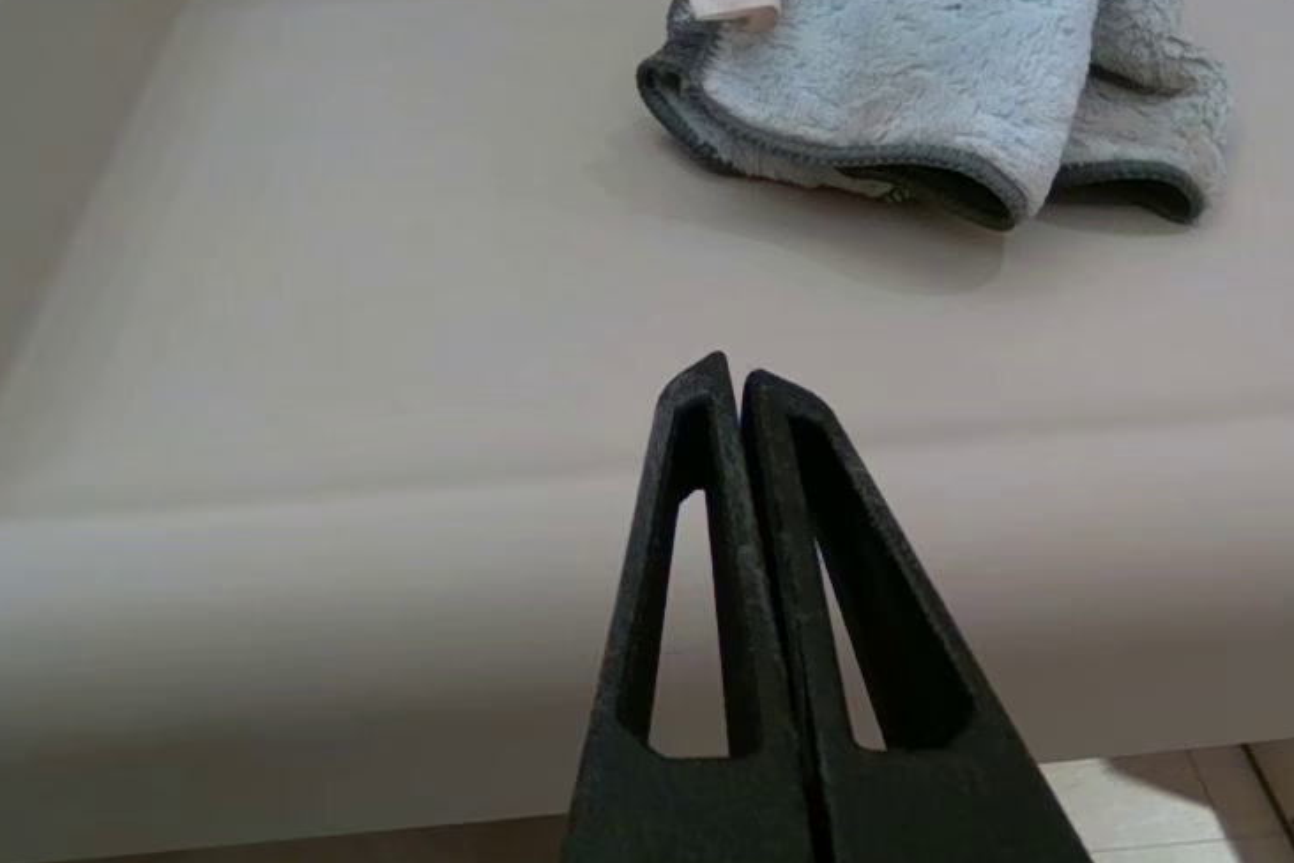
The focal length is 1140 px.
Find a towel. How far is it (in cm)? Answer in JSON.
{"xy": [971, 76], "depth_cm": 26.0}
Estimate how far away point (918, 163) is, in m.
0.267
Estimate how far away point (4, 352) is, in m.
0.246
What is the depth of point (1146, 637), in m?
0.218
